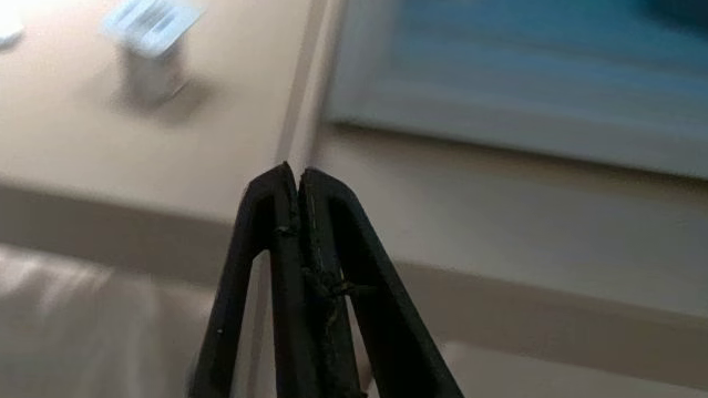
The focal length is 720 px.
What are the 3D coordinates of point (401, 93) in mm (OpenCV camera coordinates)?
(32, -76, 543)

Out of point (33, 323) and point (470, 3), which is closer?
point (470, 3)

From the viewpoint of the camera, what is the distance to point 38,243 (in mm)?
532

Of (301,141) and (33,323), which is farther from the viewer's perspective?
(33,323)

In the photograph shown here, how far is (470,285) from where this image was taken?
51.2cm

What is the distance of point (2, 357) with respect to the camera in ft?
2.725

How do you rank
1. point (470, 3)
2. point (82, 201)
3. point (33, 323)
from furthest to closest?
point (33, 323) > point (470, 3) > point (82, 201)

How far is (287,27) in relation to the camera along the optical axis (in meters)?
0.655

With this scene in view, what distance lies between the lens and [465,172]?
1.836 ft

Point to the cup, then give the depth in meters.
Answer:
[150,47], 0.518 meters

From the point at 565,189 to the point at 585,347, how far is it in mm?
117

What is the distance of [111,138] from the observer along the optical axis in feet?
1.727

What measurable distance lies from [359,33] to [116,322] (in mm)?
473

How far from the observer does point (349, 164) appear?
54.7cm

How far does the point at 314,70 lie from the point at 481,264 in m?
0.201

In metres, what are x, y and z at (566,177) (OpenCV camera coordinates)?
(0.155, -0.015, 0.572)

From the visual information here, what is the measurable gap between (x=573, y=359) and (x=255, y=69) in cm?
34.1

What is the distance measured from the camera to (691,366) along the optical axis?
561mm
